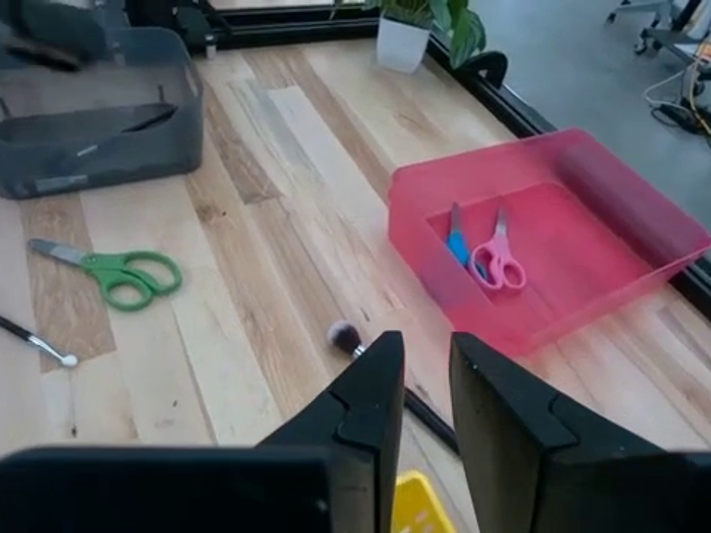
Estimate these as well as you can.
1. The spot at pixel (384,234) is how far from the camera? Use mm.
~467 mm.
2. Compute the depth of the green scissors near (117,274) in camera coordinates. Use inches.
~15.3 in.
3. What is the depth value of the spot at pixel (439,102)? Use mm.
~641 mm.
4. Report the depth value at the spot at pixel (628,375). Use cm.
~39.7 cm.
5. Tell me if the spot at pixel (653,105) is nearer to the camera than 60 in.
Nope.
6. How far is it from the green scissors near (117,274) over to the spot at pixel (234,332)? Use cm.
~10.5 cm.
